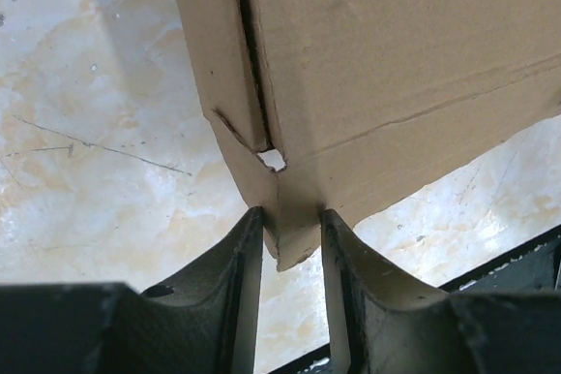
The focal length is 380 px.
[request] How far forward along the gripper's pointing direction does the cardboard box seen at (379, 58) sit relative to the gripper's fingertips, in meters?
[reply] 0.034 meters
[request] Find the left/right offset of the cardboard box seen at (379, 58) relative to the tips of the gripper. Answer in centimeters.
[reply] Right 2.8 centimeters
